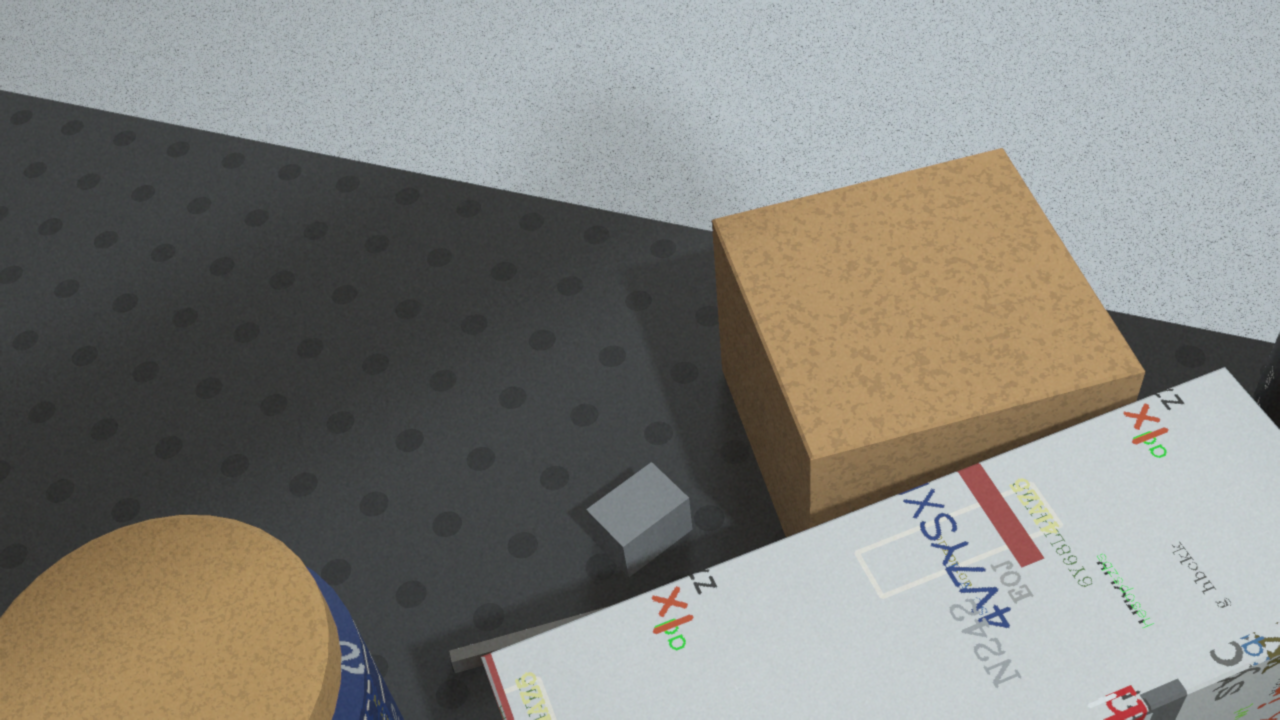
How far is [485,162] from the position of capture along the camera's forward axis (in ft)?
5.196

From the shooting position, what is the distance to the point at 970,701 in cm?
31.3

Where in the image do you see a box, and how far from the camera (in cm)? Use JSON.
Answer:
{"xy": [906, 334], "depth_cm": 38.3}

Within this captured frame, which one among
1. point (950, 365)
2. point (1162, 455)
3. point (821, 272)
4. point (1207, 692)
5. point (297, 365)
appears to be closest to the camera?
point (1207, 692)

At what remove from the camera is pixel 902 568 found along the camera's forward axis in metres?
0.336

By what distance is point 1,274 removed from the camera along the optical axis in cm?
53.6

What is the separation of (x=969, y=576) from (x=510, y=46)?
1.465 meters

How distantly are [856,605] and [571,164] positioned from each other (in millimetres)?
1275

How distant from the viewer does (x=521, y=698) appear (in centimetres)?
32.3

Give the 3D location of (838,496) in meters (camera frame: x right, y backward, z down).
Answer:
(0.054, -0.377, 0.037)

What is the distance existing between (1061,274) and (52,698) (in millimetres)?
278

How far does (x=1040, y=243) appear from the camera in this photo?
40.0 cm

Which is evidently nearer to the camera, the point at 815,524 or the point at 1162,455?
the point at 1162,455

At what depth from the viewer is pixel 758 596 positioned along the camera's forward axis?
0.335 metres

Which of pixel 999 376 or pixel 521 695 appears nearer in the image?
pixel 521 695

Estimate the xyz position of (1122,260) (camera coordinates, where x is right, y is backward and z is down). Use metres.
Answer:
(0.486, -1.407, -0.100)

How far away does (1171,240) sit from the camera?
4.653ft

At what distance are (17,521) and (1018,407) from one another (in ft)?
1.056
